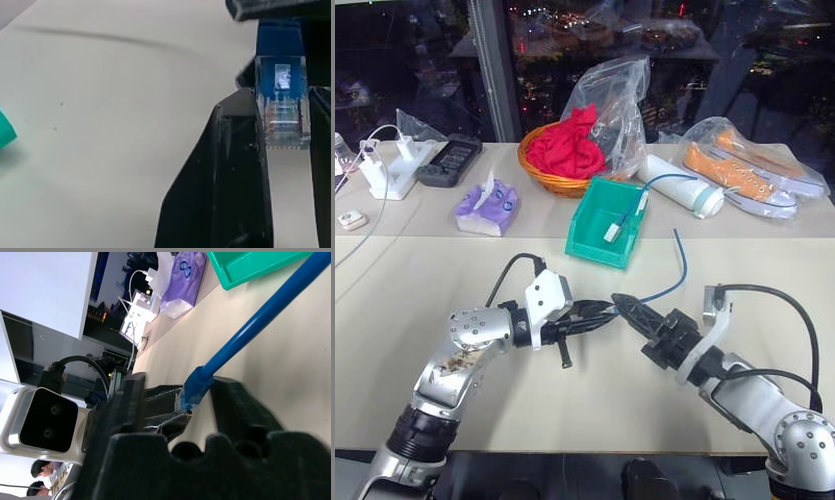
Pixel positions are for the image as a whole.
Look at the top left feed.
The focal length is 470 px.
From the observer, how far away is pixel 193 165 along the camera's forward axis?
7.5cm

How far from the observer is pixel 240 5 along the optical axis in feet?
0.273

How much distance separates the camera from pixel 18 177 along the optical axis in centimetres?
22.6

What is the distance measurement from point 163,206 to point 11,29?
306 mm

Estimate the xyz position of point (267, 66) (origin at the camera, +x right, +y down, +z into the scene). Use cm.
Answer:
(2.2, -1.2, 9.9)

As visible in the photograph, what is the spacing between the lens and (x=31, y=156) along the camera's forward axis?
0.767 ft

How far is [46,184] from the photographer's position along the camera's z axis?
8.58 inches

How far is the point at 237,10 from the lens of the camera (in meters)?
0.084

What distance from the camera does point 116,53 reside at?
0.939ft

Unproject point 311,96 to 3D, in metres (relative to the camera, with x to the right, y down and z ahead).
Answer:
(0.029, -0.005, 0.089)

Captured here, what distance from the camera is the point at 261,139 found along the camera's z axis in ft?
0.246

